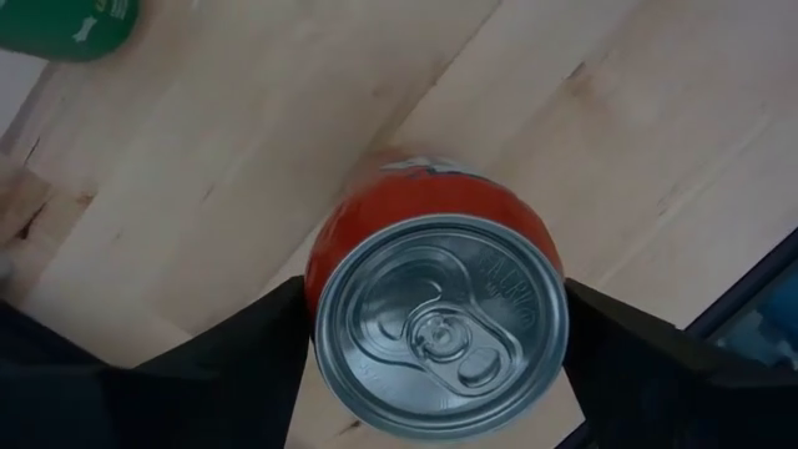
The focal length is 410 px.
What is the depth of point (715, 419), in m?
0.057
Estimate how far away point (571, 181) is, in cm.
20.6
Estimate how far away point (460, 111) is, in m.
0.193
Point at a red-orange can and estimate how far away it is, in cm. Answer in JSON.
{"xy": [437, 292], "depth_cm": 8.6}
